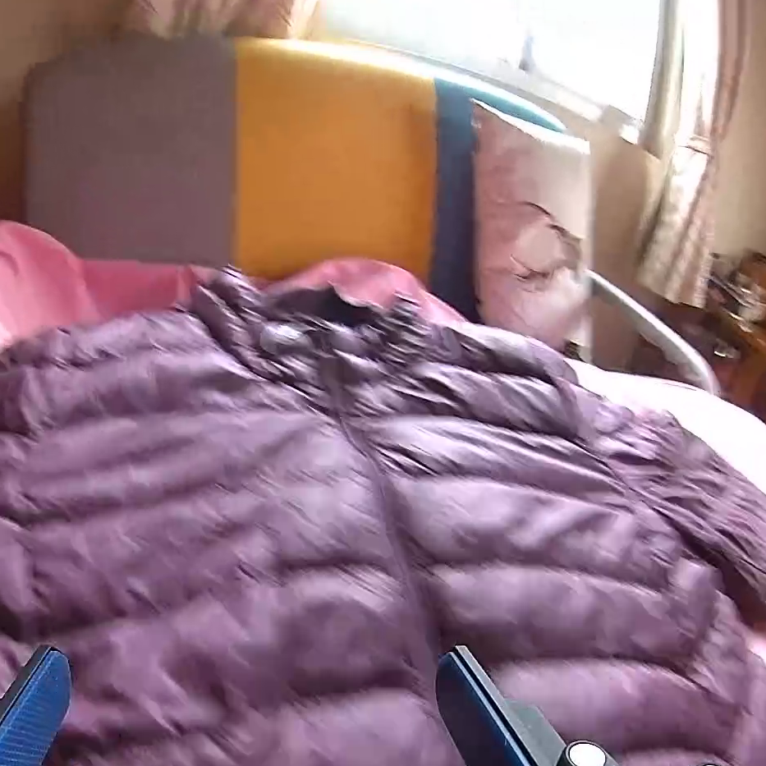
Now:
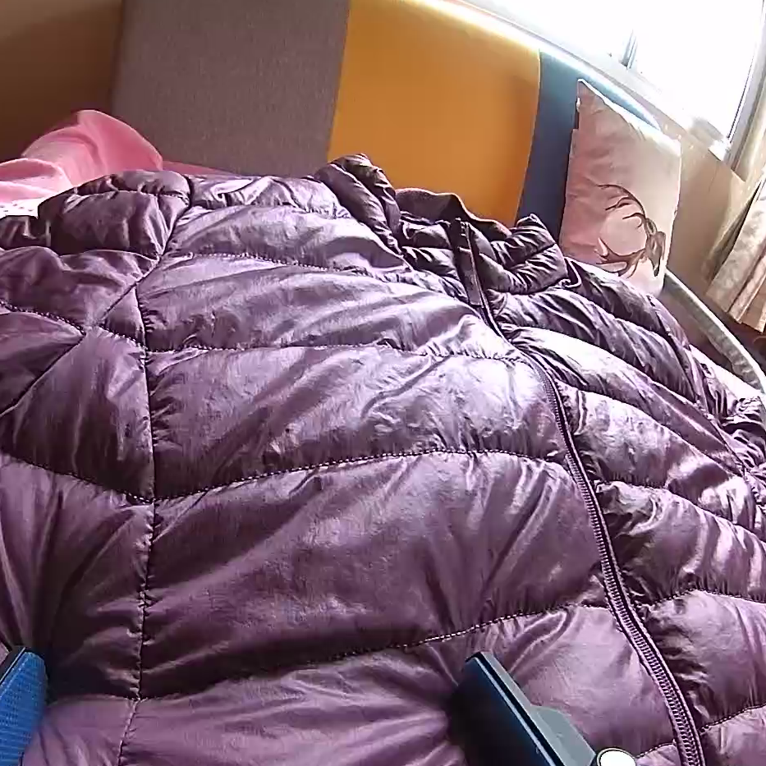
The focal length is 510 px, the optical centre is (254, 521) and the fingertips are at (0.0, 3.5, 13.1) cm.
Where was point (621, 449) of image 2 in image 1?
[449, 538]
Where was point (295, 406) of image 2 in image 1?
[135, 567]
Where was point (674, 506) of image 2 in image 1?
[505, 584]
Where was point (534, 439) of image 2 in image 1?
[349, 554]
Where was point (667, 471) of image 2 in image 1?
[509, 542]
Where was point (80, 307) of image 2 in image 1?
out of view
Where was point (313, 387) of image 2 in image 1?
[150, 547]
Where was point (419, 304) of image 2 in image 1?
[261, 434]
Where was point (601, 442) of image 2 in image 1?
[429, 536]
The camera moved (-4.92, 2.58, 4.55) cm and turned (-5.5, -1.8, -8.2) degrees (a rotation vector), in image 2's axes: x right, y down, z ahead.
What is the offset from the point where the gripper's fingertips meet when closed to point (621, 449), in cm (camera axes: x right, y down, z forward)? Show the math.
In image 1: (449, 538)
Lens distortion: too large to triangulate
Depth by eye ≈ 15.1 cm
Right of the camera ≈ 13.5 cm
Down from the camera ≈ -2.6 cm
Offset = (right, down, depth) - fingertips = (13.5, -2.6, 15.1) - (0.0, 3.5, 13.1) = (13.5, -6.1, 2.0) cm
Is that point where the fingertips would close? no
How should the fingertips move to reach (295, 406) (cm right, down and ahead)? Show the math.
In image 1: (135, 567)
Lens distortion: small
Corrected for the turn = (135, 567) rotated by (5.5, 1.8, 8.2) degrees = (150, 502)
Disparity in x = 150 - 295 = -145 px
Pixels from centre = 150 - 254 = -104 px
Depth = (focal length × move right - pixels from centre × move ahead) / disparity = (510 × (-4.92) - (-104) × 4.55) / (-145) = (-2509.2 - (-473.2)) / (-145) = -2036 / (-145) = 14.0 cm
Right of the camera = (x - centre x) × depth / focal length = (295 - 254) × 14.0 / 510 = 1.1 cm
Down from the camera = (y - centre y) × depth / focal length = (406 - 521) × 14.0 / 510 = -3.2 cm
Offset = (right, down, depth) - fingertips = (1.1, -3.2, 14.0) - (0.0, 3.5, 13.1) = (1.1, -6.7, 0.9) cm
Is that point where the fingertips would close? no
